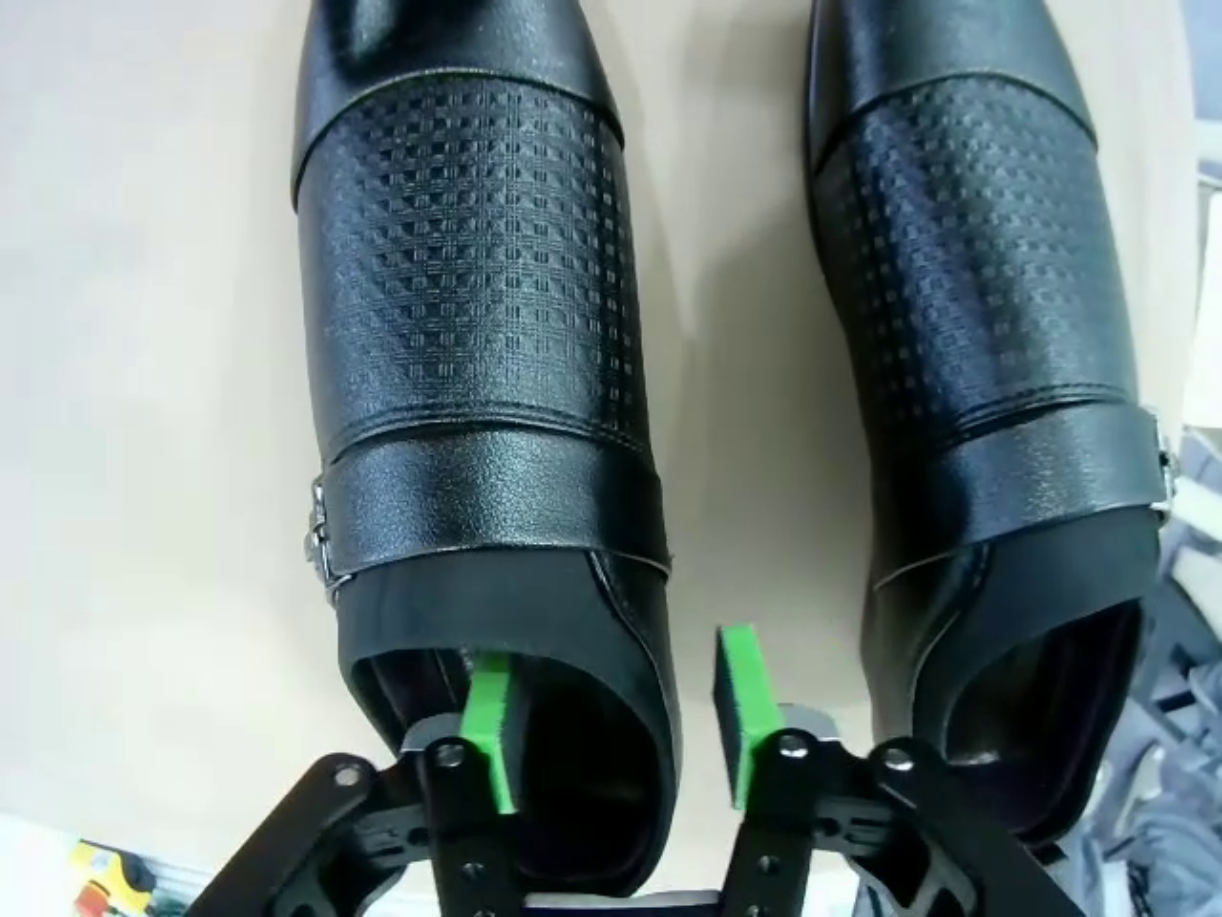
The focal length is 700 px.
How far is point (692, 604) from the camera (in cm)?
23.0
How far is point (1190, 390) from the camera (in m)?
0.200
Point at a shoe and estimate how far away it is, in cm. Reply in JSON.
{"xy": [489, 491], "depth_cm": 12.1}
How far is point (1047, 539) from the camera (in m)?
0.112
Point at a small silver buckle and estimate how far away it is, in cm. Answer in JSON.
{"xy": [316, 539], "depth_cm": 13.6}
